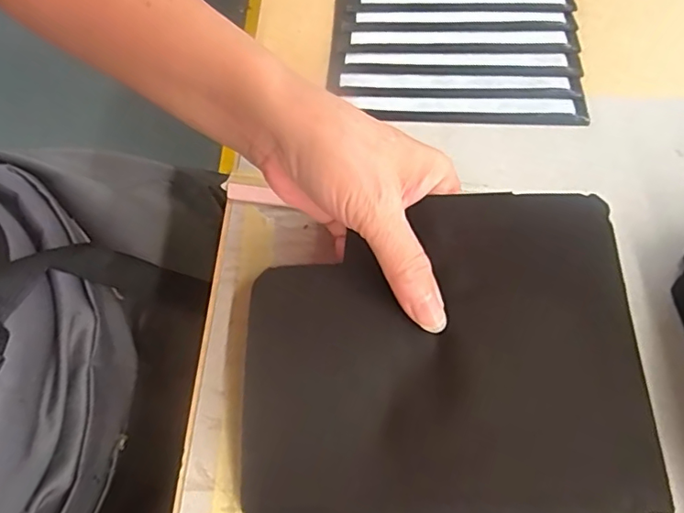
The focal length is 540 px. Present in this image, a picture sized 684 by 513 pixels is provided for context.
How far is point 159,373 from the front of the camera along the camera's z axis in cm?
39.4

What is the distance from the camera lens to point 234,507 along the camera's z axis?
254 millimetres

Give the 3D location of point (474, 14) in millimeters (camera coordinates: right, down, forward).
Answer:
(99, -182, 377)

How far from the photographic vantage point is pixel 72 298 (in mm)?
332

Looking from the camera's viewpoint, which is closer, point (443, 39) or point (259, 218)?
point (259, 218)

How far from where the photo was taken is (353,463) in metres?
0.250

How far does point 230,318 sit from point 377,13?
0.245 meters

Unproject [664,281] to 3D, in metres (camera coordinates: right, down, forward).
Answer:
(0.173, 0.012, 0.292)

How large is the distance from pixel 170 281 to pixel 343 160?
0.218 meters

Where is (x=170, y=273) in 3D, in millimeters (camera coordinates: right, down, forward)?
(-127, 10, 402)

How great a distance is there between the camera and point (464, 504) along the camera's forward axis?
0.241m

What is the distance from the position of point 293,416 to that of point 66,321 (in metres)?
0.161

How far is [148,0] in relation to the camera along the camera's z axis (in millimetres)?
257

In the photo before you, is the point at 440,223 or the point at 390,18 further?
the point at 390,18

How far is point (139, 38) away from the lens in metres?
0.260

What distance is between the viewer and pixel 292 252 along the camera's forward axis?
0.309m

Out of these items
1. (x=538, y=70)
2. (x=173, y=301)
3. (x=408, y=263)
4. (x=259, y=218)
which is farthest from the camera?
(x=173, y=301)

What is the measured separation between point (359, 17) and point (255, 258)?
202 mm

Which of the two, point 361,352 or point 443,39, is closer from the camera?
point 361,352

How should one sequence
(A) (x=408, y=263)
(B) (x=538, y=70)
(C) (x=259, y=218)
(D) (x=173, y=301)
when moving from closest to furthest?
1. (A) (x=408, y=263)
2. (C) (x=259, y=218)
3. (B) (x=538, y=70)
4. (D) (x=173, y=301)

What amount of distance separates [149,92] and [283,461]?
0.648 feet

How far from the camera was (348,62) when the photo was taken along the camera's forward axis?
0.365 meters
